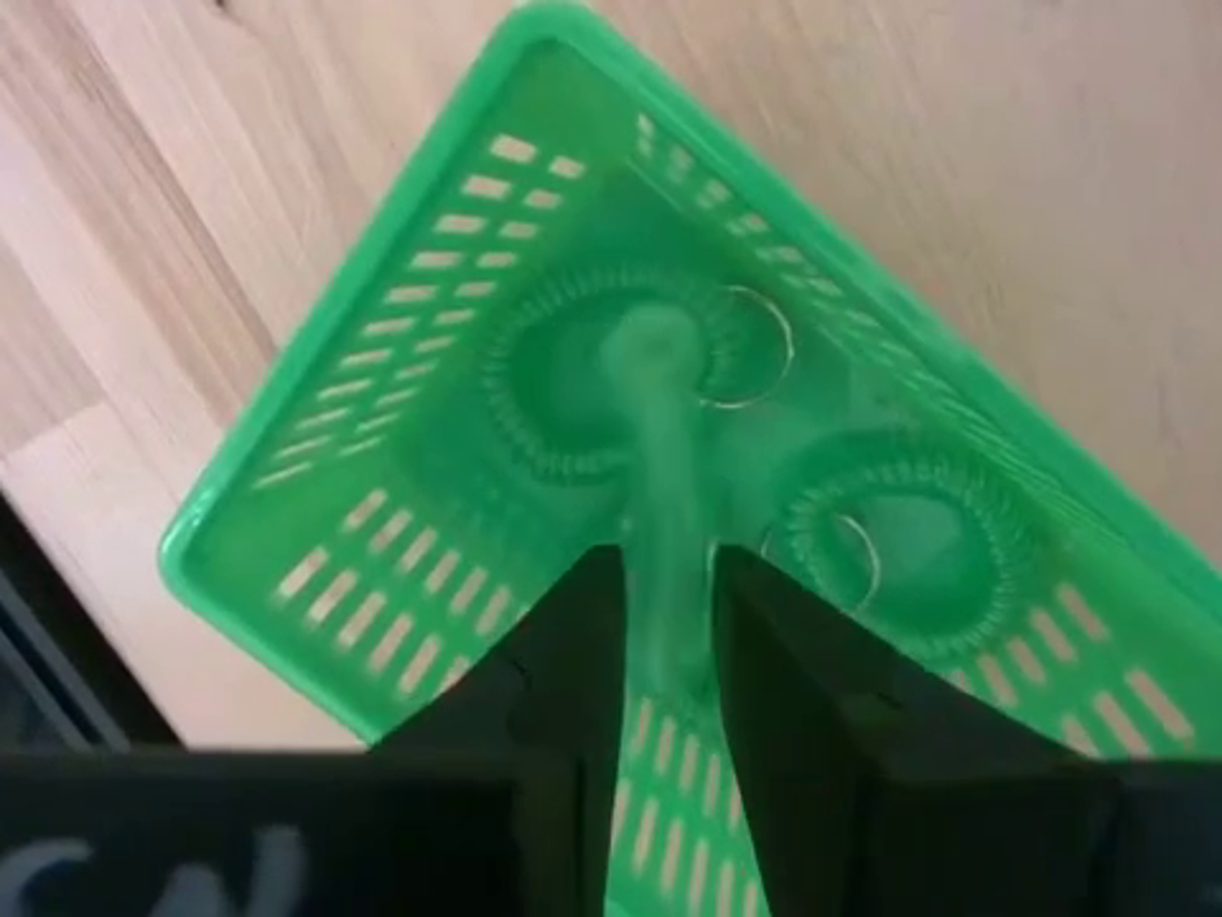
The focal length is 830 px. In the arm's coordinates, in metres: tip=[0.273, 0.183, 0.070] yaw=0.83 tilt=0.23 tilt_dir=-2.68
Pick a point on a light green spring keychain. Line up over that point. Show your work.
Light green spring keychain: at (803, 541)
Where the gripper would land: (709, 469)
Error right in the image ≈ 0.019 m
Error up in the image ≈ -0.015 m
Image right, in the arm's axes = (cos(yaw), sin(yaw)) = (cos(0.83), sin(0.83)) = (0.675, 0.738)
Image up, in the arm's axes = (-sin(yaw), cos(yaw)) = (-0.738, 0.675)
Move = error right * image right + error up * image up = 0.019 * (0.675, 0.738) + (-0.015) * (-0.738, 0.675) = (0.024, 0.004) m
Target = tip + move = (0.273, 0.183) + (0.024, 0.004) = (0.297, 0.187) m
Length of the move = sqrt(0.024^2 + 0.004^2) = 0.024 m
Lined up before the move (within 0.02 m)? 0.024 >= 0.02, so no
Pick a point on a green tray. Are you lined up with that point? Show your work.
Green tray: at (370, 485)
Where the gripper would land: (709, 469)
Error right in the image ≈ -0.066 m
Error up in the image ≈ -0.003 m
Image right, in the arm's axes = (cos(yaw), sin(yaw)) = (cos(0.83), sin(0.83)) = (0.675, 0.738)
Image up, in the arm's axes = (-sin(yaw), cos(yaw)) = (-0.738, 0.675)
Move = error right * image right + error up * image up = -0.066 * (0.675, 0.738) + (-0.003) * (-0.738, 0.675) = (-0.042, -0.051) m
Target = tip + move = (0.273, 0.183) + (-0.042, -0.051) = (0.231, 0.132) m
Length of the move = sqrt((-0.042)^2 + (-0.051)^2) = 0.066 m
Lined up (within 0.02 m)? 0.066 >= 0.02, so no
